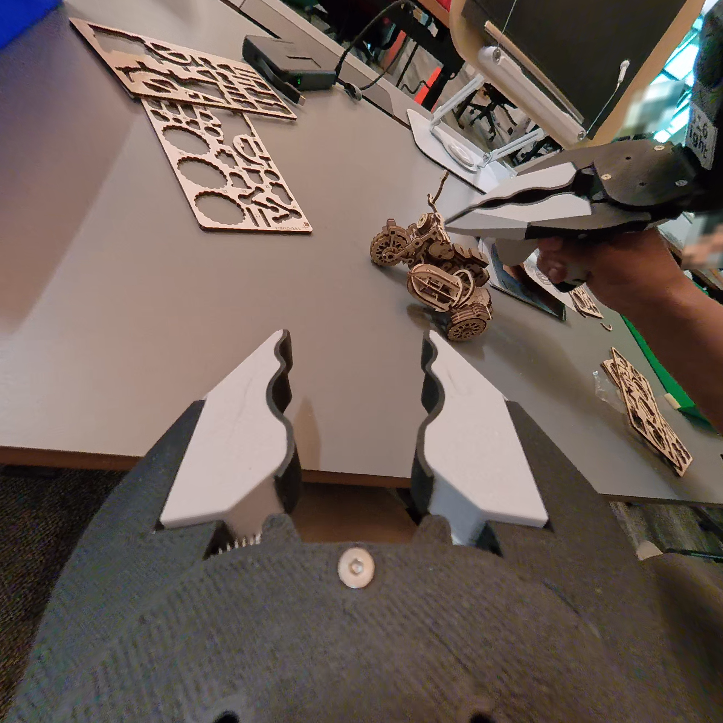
Q: Who is nearer to the camera, the grey table seen at <117, 313> or the spot at pixel <366, 324>? Answer in a sentence.
A: The grey table seen at <117, 313> is closest.
Q: Compute the depth of the sidecar seen at <429, 270> in camera coordinates. Tell me briefly.
A: Roughly 9.8 inches.
Q: how far is it the sidecar seen at <429, 270> to the spot at pixel <366, 324>
Answer in a sentence.
A: My estimate is 2.8 inches.
Q: From the camera, how far is the spot at pixel <75, 89>? Tell me briefly.
A: 8.3 inches from the camera.
Q: Camera-wise, the spot at pixel <356, 696> or the spot at pixel <392, 228>, which is closer? Answer in a sentence.
A: That's the spot at pixel <356, 696>.
Q: Find which of the spot at pixel <391, 11> and the spot at pixel <397, 190> lies farther from the camera. Answer in a sentence.
A: That's the spot at pixel <391, 11>.
Q: Give me the depth of the spot at pixel <637, 669>. Answer in a sentence.
A: The spot at pixel <637, 669> sits about 1.7 inches away.
Q: Find the distance between the spot at pixel <637, 669> and the grey table seen at <117, 313>. Tell me briefly.
A: Roughly 8.3 inches in a straight line.
